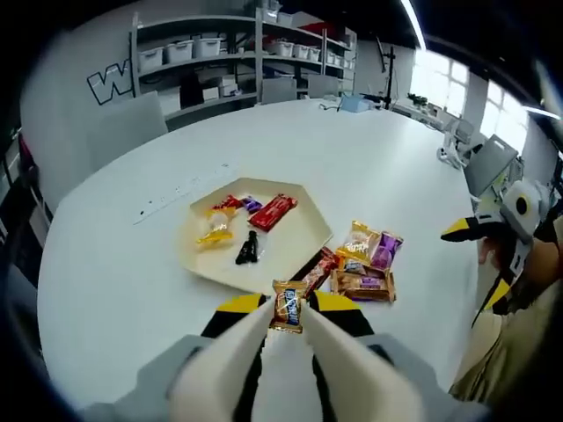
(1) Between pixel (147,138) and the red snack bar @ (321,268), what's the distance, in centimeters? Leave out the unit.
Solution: 97.1
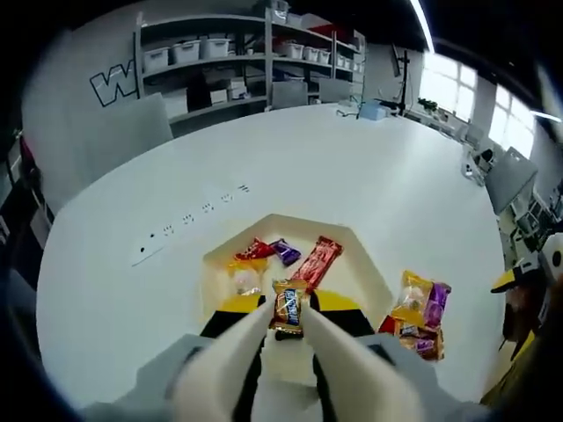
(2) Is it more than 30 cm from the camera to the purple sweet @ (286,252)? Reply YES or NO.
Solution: NO.
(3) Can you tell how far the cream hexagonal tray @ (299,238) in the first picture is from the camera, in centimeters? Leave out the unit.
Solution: 25.7
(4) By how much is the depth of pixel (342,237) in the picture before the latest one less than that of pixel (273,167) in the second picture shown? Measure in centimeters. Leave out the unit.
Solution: 15.8
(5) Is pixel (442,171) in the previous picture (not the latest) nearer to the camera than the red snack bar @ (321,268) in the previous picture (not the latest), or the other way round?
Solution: red snack bar @ (321,268) in the previous picture (not the latest)
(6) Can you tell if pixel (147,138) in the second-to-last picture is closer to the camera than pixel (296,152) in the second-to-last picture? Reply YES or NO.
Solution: NO.
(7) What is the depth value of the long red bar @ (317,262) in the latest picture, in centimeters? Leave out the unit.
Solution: 21.0
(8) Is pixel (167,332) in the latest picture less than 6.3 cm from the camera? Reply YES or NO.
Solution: NO.
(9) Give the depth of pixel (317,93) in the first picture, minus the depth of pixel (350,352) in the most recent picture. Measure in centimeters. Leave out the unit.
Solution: 209.3
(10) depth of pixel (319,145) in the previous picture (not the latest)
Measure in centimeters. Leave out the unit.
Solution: 51.5
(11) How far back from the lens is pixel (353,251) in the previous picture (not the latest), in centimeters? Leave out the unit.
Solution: 23.1
